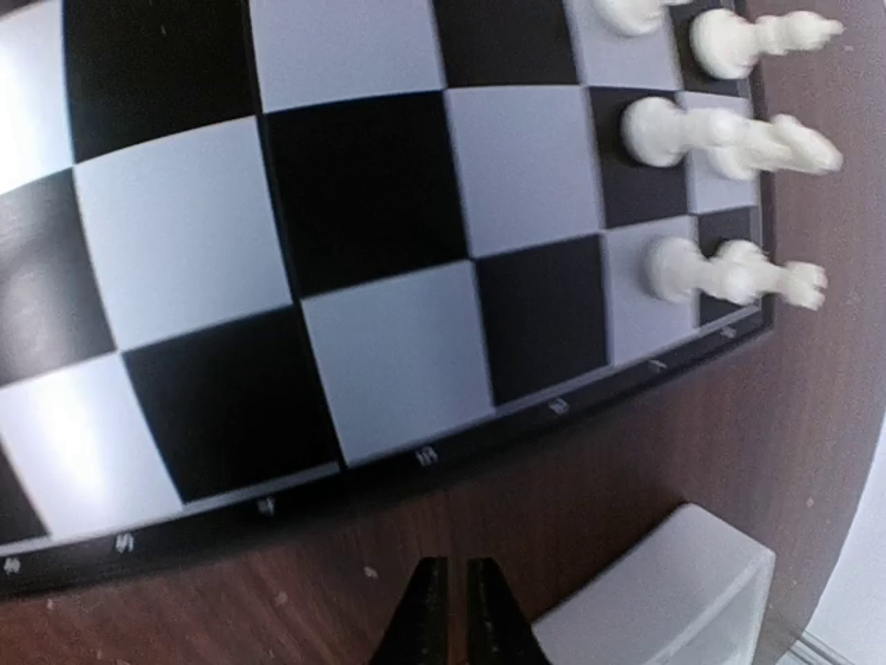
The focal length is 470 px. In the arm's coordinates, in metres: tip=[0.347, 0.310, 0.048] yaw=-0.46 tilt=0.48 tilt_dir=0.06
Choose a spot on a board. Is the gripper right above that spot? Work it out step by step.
Board: pixel (324, 248)
Going straight down, the gripper lands at: (419, 527)
Gap right in the picture ≈ -0.021 m
Gap up in the picture ≈ 0.070 m
Picture right, in the arm's axes = (cos(yaw), sin(yaw)) = (cos(-0.46), sin(-0.46)) = (0.896, -0.444)
Picture up, in the arm's axes = (-sin(yaw), cos(yaw)) = (0.444, 0.896)
Move = gap right × picture right + gap up × picture up = -0.021 × (0.896, -0.444) + 0.070 × (0.444, 0.896) = (0.012, 0.072) m
New position = tip + move = (0.347, 0.310) + (0.012, 0.072) = (0.359, 0.382) m
Distance to move = √(0.012² + 0.072²) = 0.073 m
Lined up (within 0.02 m)? 0.073 ≥ 0.02, so no
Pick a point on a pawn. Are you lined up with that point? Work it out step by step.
Pawn: pixel (659, 132)
Going straight down, the gripper lands at: (419, 527)
Gap right in the picture ≈ 0.049 m
Gap up in the picture ≈ 0.096 m
Picture right, in the arm's axes = (cos(yaw), sin(yaw)) = (cos(-0.46), sin(-0.46)) = (0.896, -0.444)
Picture up, in the arm's axes = (-sin(yaw), cos(yaw)) = (0.444, 0.896)
Move = gap right × picture right + gap up × picture up = 0.049 × (0.896, -0.444) + 0.096 × (0.444, 0.896) = (0.087, 0.064) m
New position = tip + move = (0.347, 0.310) + (0.087, 0.064) = (0.434, 0.374) m
Distance to move = √(0.087² + 0.064²) = 0.108 m
Lined up (within 0.02 m)? 0.108 ≥ 0.02, so no
